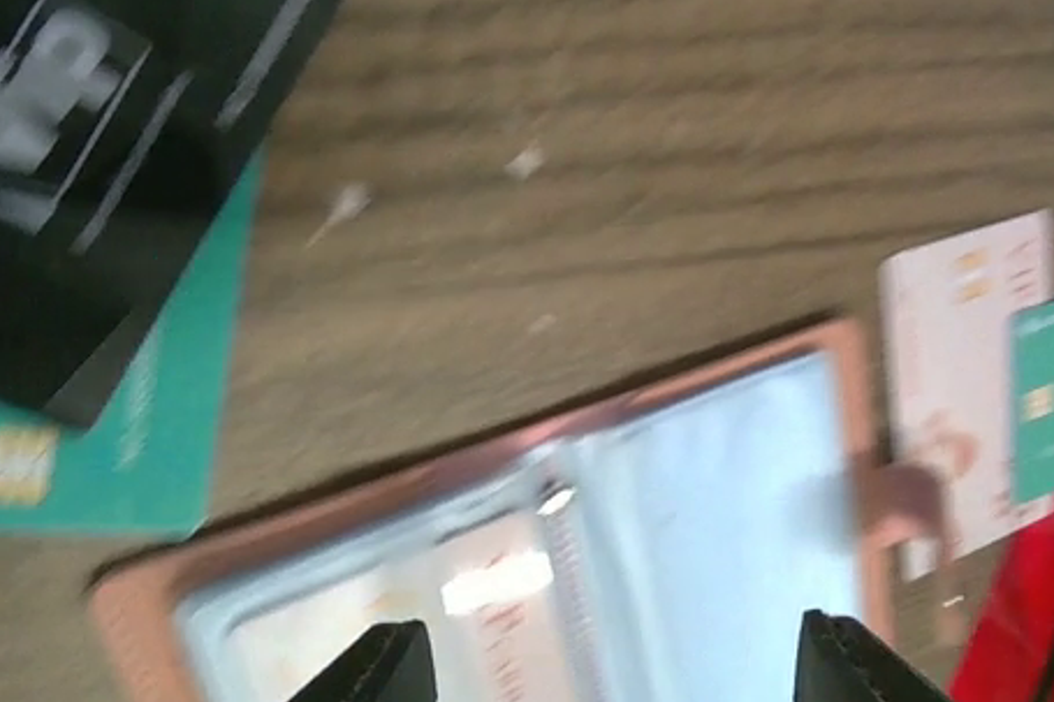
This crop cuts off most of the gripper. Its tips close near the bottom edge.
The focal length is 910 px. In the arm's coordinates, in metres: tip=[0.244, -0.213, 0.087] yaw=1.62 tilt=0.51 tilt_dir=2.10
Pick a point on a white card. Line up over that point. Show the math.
White card: at (955, 293)
Spot straight below the gripper: (420, 454)
Gap right in the picture ≈ 0.132 m
Gap up in the picture ≈ 0.019 m
Picture right, in the arm's axes = (cos(yaw), sin(yaw)) = (cos(1.62), sin(1.62)) = (-0.049, 0.999)
Picture up, in the arm's axes = (-sin(yaw), cos(yaw)) = (-0.999, -0.049)
Move = gap right × picture right + gap up × picture up = 0.132 × (-0.049, 0.999) + 0.019 × (-0.999, -0.049) = (-0.025, 0.131) m
Target = tip + move = (0.244, -0.213) + (-0.025, 0.131) = (0.219, -0.082) m
Distance to move = √((-0.025)² + 0.131²) = 0.133 m
Lined up to begin with (within 0.02 m)? 0.133 ≥ 0.02, so no
